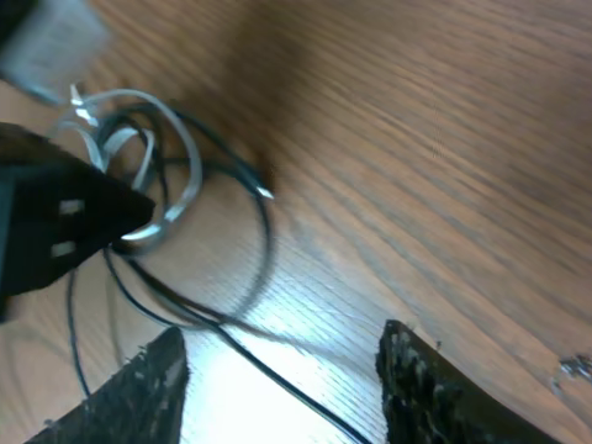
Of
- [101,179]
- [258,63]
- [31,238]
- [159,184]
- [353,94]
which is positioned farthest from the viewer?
[159,184]

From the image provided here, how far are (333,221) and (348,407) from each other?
0.350 feet

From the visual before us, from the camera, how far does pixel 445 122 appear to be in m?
0.22

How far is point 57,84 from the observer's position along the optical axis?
15.8cm

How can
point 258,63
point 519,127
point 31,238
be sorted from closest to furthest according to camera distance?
point 31,238, point 519,127, point 258,63

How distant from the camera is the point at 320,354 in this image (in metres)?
0.24

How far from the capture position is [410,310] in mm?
221

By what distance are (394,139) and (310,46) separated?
0.08m

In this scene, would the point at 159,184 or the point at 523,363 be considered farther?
the point at 159,184

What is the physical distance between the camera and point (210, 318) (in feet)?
0.86

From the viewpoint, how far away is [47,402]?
1.018 feet

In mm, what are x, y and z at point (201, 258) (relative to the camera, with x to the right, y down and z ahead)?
(-64, 24, 267)

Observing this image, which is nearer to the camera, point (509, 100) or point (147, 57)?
point (509, 100)

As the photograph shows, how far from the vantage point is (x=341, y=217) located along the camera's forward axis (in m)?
0.24

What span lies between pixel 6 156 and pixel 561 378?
0.853ft

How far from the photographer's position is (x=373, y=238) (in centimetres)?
23.0

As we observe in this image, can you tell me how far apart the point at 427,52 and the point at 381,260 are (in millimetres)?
119

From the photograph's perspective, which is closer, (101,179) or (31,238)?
(31,238)

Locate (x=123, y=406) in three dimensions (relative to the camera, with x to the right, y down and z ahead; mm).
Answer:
(-26, 28, 60)

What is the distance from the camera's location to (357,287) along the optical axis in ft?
0.76

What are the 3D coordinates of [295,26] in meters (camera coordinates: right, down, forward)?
(-0.001, -0.124, 0.253)

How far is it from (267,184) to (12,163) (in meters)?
0.14

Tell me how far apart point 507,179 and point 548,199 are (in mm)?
20
